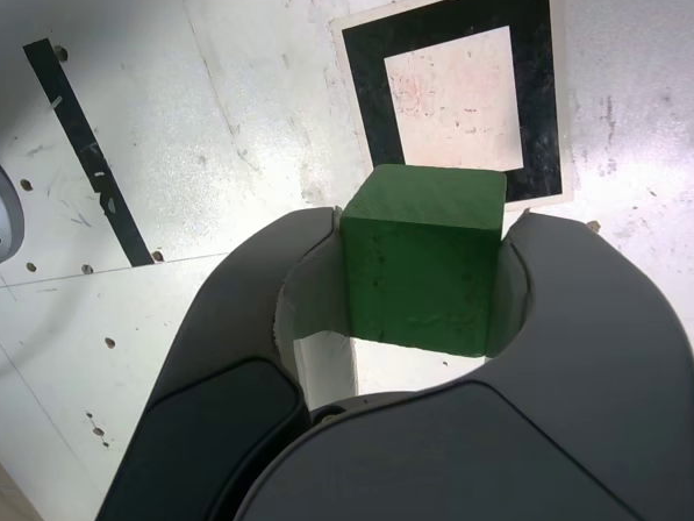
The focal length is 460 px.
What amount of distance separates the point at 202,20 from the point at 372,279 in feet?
0.663

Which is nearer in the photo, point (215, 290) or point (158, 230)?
point (215, 290)

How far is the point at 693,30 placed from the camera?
199mm

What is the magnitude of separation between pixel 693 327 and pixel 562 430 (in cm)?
26.8

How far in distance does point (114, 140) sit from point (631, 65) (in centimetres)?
28.9

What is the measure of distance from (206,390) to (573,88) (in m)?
0.224

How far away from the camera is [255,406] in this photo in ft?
0.218

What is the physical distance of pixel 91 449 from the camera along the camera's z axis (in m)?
0.441

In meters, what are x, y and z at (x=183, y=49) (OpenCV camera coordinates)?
(-0.091, -0.117, 0.249)

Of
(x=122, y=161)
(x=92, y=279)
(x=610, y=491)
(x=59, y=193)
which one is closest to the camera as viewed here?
(x=610, y=491)

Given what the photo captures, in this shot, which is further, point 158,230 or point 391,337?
point 158,230

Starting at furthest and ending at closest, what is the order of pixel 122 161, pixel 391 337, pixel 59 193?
pixel 59 193 → pixel 122 161 → pixel 391 337

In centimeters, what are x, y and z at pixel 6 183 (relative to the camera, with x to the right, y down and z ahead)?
(-23.6, -5.4, 31.1)

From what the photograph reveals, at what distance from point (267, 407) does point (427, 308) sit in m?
0.056

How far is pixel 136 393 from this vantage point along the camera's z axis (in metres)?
0.388

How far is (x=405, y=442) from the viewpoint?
5.7 centimetres

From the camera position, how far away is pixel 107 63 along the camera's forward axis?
26.1 cm

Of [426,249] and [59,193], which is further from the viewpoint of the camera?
[59,193]

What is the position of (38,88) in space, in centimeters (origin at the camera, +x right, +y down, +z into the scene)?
(-19.1, -10.6, 27.7)

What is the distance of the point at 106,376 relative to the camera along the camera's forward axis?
386 mm

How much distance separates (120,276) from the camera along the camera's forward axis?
33.2 centimetres

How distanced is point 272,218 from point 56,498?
1.482ft

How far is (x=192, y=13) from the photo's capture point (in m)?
0.239
